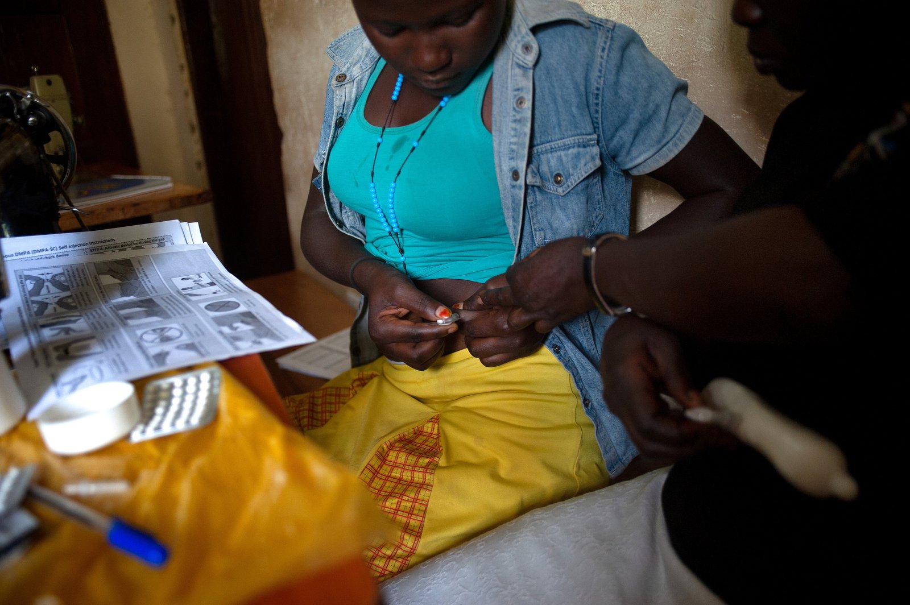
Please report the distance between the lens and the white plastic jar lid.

About 53.3 centimetres.

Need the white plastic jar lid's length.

About 7.5 centimetres.

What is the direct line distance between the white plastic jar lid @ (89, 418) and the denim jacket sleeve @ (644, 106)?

About 67.1 centimetres.

